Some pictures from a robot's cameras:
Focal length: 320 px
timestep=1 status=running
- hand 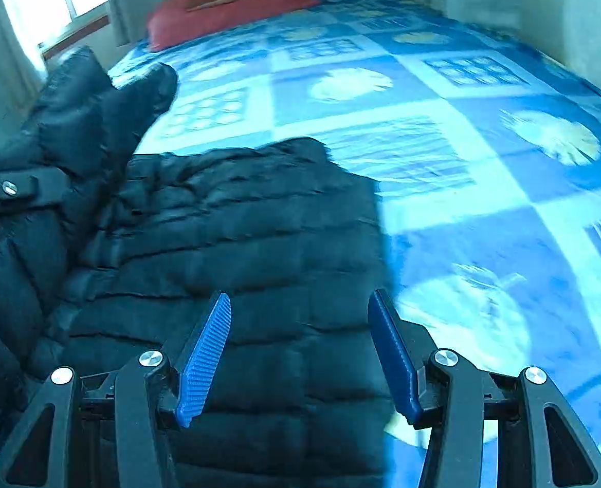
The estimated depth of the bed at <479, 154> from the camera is twenty-nine centimetres.
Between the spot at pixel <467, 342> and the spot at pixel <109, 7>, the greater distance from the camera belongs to the spot at pixel <109, 7>.
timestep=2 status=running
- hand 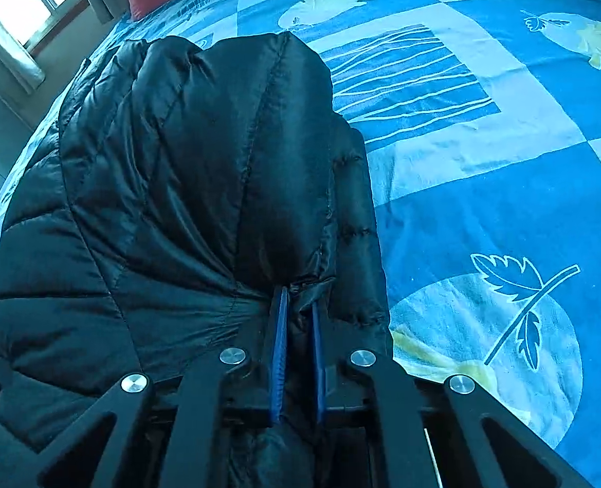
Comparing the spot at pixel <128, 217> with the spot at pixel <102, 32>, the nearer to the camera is the spot at pixel <128, 217>.
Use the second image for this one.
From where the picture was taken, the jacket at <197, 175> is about thirteen centimetres away.
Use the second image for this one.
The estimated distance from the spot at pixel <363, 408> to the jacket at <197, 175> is eleven centimetres.
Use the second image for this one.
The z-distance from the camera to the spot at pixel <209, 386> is seven centimetres.
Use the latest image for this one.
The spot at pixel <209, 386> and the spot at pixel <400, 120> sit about eighteen centimetres from each other.
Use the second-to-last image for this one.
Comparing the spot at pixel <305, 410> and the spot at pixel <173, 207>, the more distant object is the spot at pixel <173, 207>.
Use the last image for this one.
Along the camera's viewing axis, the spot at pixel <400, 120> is eighteen centimetres out.
